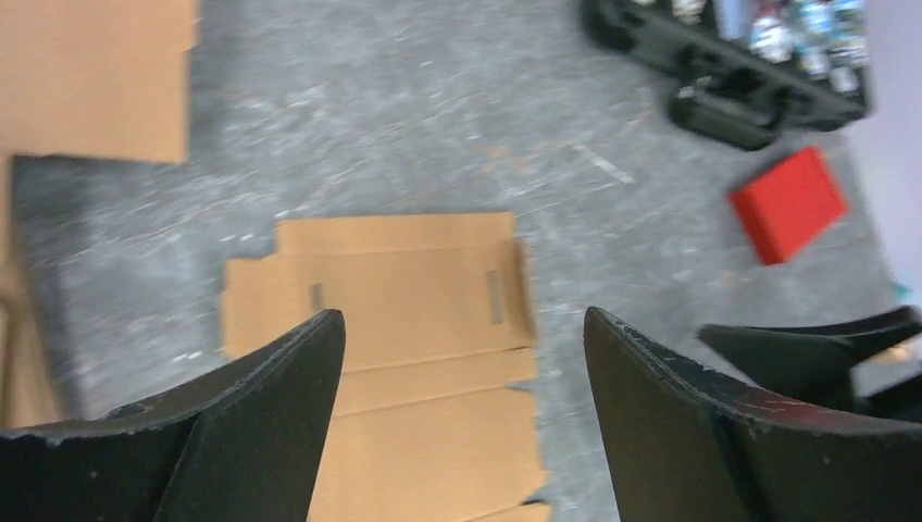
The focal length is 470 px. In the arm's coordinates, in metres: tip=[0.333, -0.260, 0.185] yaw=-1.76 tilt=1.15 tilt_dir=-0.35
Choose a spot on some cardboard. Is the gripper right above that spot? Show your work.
Cardboard: at (431, 451)
Where the gripper would land: (374, 349)
Offset right in the image ~ 0.041 m
Offset up in the image ~ -0.066 m
Image right, in the arm's axes = (cos(yaw), sin(yaw)) = (cos(-1.76), sin(-1.76)) = (-0.188, -0.982)
Image up, in the arm's axes = (-sin(yaw), cos(yaw)) = (0.982, -0.188)
Move = offset right * image right + offset up * image up = 0.041 * (-0.188, -0.982) + (-0.066) * (0.982, -0.188) = (-0.073, -0.028) m
Goal = tip + move = (0.333, -0.260) + (-0.073, -0.028) = (0.260, -0.288) m
Length of the move = sqrt((-0.073)**2 + (-0.028)**2) = 0.078 m
Lined up (within 0.02 m)? 0.078 >= 0.02, so no
